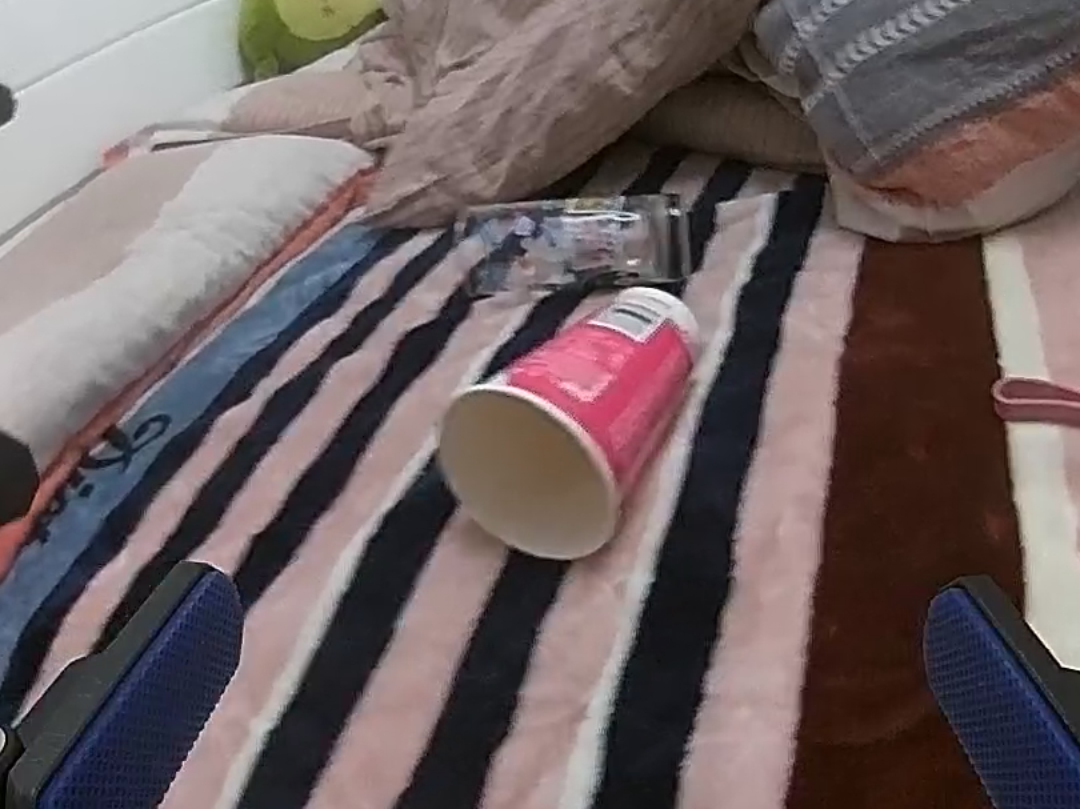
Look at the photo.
The length of the cup near (543, 453) is what? Give it in m. A rough figure will do.
Answer: 0.13 m
